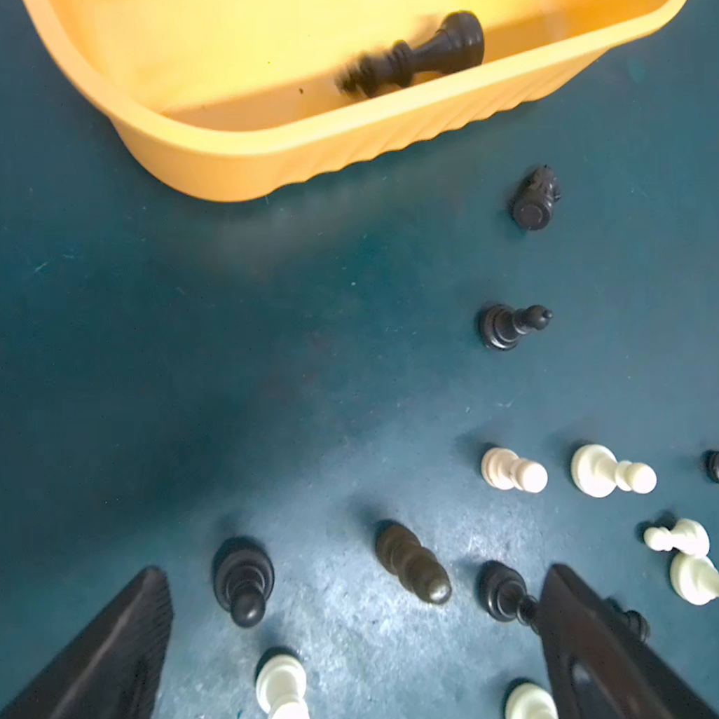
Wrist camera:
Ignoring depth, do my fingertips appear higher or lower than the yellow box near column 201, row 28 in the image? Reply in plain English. In the image, the fingertips appear lower than the yellow box near column 201, row 28.
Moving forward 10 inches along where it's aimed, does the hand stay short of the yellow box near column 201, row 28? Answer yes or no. no
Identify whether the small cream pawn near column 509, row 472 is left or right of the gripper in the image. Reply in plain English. In this image, the small cream pawn near column 509, row 472 sits on the gripper's right.
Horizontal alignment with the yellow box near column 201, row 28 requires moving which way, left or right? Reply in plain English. For alignment with the yellow box near column 201, row 28, the direction of travel is left.
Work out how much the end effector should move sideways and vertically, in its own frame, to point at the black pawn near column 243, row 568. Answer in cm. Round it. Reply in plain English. The sideways and vertical offset from the gripper's axis to the black pawn near column 243, row 568 is 4 centimetres left and 5 centimetres down.
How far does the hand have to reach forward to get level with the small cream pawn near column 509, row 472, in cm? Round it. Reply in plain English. For the fingertips to be even with the small cream pawn near column 509, row 472, the arm must advance 8 centimetres.
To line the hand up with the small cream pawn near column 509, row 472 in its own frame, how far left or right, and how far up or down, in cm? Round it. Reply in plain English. The alignment correction needed for the small cream pawn near column 509, row 472 in the end effector's frame is 6 centimetres right and 4 centimetres down.
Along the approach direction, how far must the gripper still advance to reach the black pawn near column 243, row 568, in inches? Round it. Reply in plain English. To be level with the black pawn near column 243, row 568, the gripper must still advance 2 inches.
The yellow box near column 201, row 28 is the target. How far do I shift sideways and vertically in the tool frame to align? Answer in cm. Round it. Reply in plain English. In the end effector's frame, pointing the fingers straight at the yellow box near column 201, row 28 calls for a shift of 6 centimetres left and 11 centimetres up.
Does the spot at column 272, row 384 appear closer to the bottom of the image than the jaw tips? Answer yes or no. No.
